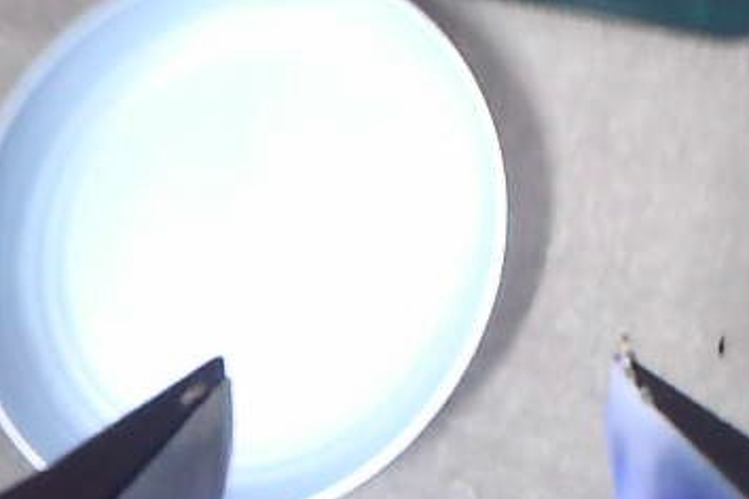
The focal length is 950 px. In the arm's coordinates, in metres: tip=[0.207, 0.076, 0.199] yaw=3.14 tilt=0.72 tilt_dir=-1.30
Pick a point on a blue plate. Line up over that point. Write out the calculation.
Blue plate: at (238, 225)
Where the gripper would land: (559, 475)
Gap right in the image ≈ -0.113 m
Gap up in the image ≈ 0.088 m
Image right, in the arm's axes = (cos(yaw), sin(yaw)) = (cos(3.14), sin(3.14)) = (-1.000, 0.002)
Image up, in the arm's axes = (-sin(yaw), cos(yaw)) = (-0.002, -1.000)
Move = gap right × image right + gap up × image up = -0.113 × (-1.000, 0.002) + 0.088 × (-0.002, -1.000) = (0.113, -0.088) m
Target = tip + move = (0.207, 0.076) + (0.113, -0.088) = (0.320, -0.012) m
Length of the move = √(0.113² + (-0.088)²) = 0.143 m
Lined up already (within 0.02 m)? 0.143 ≥ 0.02, so no
